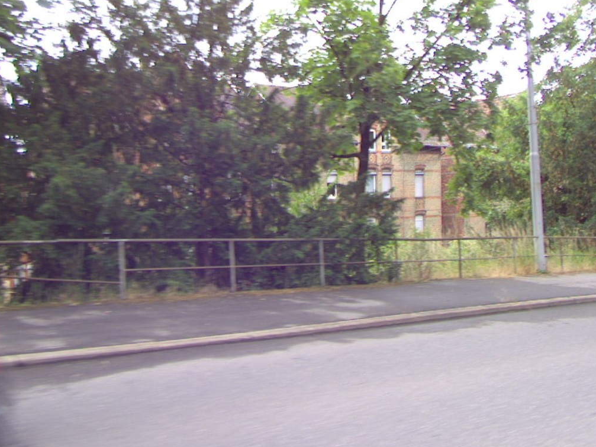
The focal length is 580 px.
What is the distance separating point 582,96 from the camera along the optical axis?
1905cm

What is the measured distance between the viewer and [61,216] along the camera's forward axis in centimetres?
983

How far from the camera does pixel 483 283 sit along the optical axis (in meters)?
12.2

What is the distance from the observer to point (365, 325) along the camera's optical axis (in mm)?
8547

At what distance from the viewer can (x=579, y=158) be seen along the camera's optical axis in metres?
18.4

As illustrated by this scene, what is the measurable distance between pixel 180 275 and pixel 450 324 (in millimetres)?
4795

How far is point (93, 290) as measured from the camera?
10.1 feet

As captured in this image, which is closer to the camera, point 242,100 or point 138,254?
point 242,100

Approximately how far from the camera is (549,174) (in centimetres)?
1941

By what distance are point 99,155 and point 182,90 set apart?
6.29 feet

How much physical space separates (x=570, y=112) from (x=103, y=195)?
51.7 feet

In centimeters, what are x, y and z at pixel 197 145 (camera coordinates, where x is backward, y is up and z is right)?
(-934, 123, -164)

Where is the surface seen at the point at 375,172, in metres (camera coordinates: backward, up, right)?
(-42.57, 3.49, 5.40)

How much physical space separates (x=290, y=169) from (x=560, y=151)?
36.4 ft

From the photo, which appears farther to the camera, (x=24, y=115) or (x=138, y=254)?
(x=138, y=254)

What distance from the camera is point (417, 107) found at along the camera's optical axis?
14.0 metres

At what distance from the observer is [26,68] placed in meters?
8.72

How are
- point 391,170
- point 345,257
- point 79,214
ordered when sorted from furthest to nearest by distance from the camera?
point 391,170 > point 345,257 > point 79,214

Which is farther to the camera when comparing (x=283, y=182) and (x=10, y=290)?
(x=283, y=182)

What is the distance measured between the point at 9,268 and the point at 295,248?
7.22 meters

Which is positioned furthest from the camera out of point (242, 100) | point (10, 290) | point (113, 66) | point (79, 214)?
point (242, 100)

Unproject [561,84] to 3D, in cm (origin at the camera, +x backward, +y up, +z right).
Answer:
(-1888, 407, 790)

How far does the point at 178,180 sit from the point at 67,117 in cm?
243
